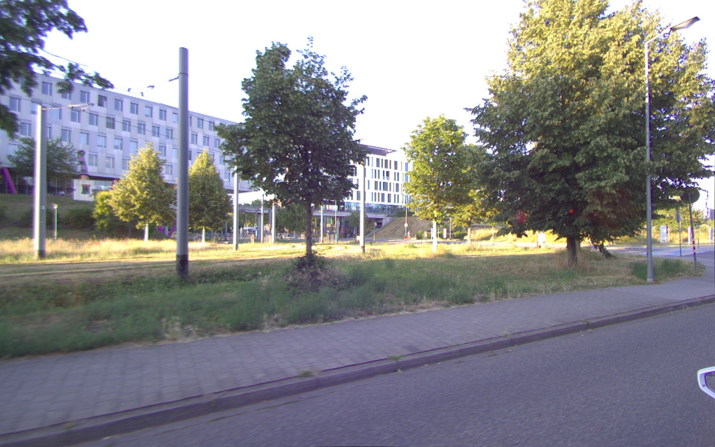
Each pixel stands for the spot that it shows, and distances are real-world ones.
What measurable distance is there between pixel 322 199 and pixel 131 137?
80.2 metres

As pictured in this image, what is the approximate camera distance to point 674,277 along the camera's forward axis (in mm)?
11722

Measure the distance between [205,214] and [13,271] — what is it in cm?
3062

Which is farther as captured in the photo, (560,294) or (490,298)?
(560,294)

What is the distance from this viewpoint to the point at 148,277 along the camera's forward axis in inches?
381

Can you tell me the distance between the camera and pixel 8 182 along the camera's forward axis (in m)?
60.9

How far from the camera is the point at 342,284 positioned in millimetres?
8987

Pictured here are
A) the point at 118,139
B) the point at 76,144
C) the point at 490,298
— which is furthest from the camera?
the point at 118,139

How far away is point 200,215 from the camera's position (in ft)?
132

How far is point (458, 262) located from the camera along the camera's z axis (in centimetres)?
1673

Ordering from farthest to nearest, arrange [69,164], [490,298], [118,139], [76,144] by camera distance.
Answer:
[118,139] → [76,144] → [69,164] → [490,298]

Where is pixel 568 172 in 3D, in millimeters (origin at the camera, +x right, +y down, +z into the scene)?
(7120, -1766, 12530)

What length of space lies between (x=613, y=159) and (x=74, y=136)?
83.3 m

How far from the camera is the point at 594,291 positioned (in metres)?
8.84

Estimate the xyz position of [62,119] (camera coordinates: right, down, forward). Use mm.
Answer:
(-53452, -18532, 65875)

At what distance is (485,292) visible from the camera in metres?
8.16

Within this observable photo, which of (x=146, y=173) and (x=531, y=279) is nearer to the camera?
(x=531, y=279)

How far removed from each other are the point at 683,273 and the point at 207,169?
40182 millimetres

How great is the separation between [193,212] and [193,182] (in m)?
4.02

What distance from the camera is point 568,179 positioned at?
12819mm

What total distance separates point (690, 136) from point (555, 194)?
3.85 meters

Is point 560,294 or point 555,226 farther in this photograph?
point 555,226

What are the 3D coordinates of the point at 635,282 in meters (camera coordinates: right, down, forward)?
(7.85, 1.54, 10.47)
